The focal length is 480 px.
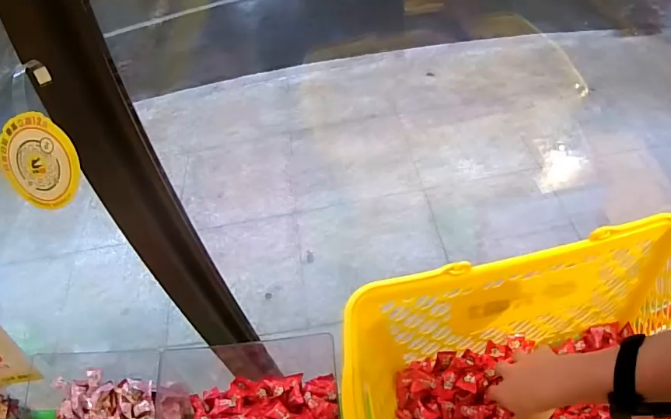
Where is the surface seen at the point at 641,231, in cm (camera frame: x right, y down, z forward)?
(38.2, 3.2, 50.9)

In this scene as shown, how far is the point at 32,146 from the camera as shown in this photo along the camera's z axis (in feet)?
1.113

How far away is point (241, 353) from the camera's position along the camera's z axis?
30.22 inches

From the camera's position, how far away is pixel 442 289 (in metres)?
0.541

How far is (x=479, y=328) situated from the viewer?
0.614 m

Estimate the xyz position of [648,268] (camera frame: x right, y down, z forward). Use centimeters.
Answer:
(44.2, 8.8, 56.9)

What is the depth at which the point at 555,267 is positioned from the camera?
54.4 centimetres

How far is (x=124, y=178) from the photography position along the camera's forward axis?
0.496m

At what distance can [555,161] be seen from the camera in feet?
7.456

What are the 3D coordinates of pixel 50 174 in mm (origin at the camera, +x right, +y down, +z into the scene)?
(-243, -27, 353)

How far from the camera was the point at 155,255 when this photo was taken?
1.923 ft

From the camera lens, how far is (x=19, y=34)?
33.6 cm
